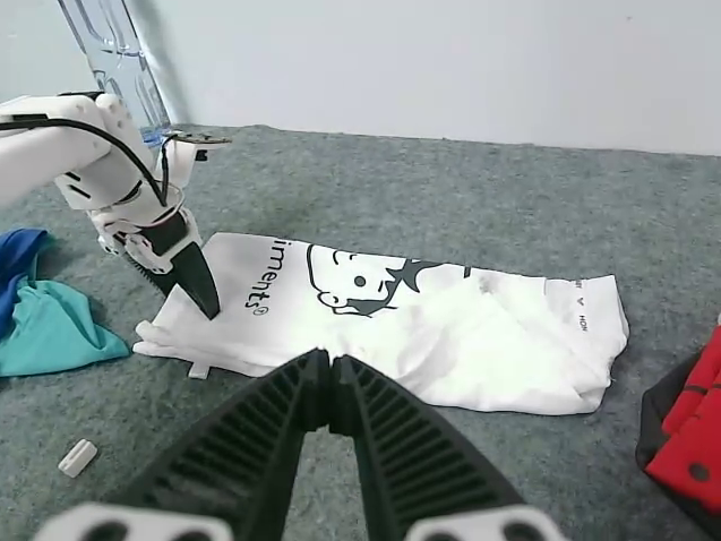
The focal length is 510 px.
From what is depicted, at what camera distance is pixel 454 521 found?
0.244ft

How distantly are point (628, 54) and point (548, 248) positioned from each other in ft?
0.707

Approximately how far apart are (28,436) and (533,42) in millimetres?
540

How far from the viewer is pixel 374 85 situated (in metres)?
0.581

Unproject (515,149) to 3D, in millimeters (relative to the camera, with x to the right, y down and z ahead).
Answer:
(170, -132, 555)

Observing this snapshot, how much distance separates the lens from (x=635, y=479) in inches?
11.19

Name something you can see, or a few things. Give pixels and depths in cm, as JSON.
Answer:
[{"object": "teal shirt", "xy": [45, 327], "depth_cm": 39.6}]

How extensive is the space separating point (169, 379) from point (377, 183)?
0.282 metres

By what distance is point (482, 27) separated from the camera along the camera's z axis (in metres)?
0.505

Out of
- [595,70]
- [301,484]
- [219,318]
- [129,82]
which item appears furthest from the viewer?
[129,82]

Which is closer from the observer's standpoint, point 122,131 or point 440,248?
point 122,131

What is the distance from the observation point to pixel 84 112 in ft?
0.977

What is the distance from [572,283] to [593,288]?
1.6 cm

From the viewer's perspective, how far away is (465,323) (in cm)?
37.4

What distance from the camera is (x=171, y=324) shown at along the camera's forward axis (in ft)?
1.351

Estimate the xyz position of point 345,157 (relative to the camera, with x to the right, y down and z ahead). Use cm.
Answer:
(-1.7, -12.8, 58.0)

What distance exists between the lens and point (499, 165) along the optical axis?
1.755ft

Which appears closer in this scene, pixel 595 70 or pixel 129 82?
pixel 595 70
